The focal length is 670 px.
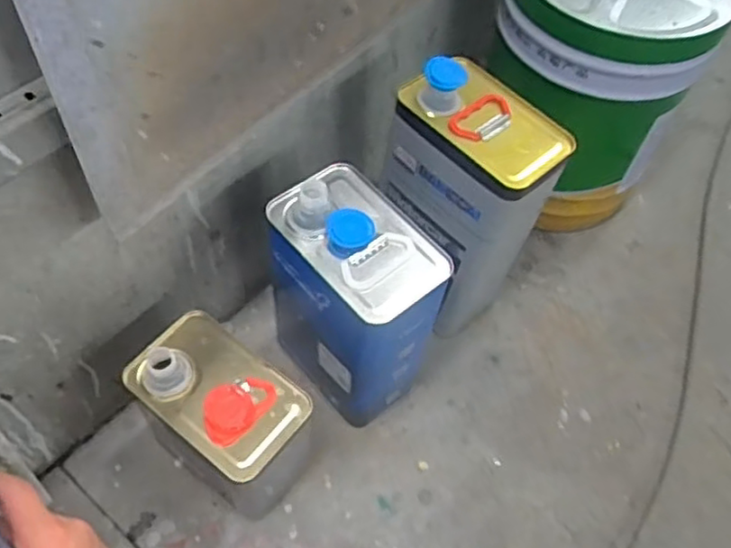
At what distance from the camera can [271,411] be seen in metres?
0.64

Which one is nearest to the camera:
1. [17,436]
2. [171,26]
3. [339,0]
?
[171,26]

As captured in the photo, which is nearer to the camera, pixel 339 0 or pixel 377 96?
pixel 339 0

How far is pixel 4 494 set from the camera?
42.6 centimetres

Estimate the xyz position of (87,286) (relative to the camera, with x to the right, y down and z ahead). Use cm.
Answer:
(-26.1, 1.1, 63.1)

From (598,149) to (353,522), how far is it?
58.2 centimetres

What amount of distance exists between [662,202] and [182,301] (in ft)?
2.40

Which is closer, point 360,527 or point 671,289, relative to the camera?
point 360,527

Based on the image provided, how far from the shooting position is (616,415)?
84.8cm

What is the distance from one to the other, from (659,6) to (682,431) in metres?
0.51

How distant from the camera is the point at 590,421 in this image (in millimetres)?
829

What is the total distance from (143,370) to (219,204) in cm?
19.3

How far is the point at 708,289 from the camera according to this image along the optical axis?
952 mm

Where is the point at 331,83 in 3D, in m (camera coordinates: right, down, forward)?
(-0.039, -0.215, 0.755)

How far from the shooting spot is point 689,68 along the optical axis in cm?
70.5

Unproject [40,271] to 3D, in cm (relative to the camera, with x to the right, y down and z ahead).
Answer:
(-27.7, -0.2, 57.1)

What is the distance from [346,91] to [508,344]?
0.38 metres

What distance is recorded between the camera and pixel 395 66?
2.813 ft

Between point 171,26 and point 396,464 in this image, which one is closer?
point 171,26

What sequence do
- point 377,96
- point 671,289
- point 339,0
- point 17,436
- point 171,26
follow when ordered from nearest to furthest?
1. point 171,26
2. point 339,0
3. point 17,436
4. point 377,96
5. point 671,289

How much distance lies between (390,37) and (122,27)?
0.44m

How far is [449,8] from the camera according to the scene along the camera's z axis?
0.85 m

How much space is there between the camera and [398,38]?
824 mm
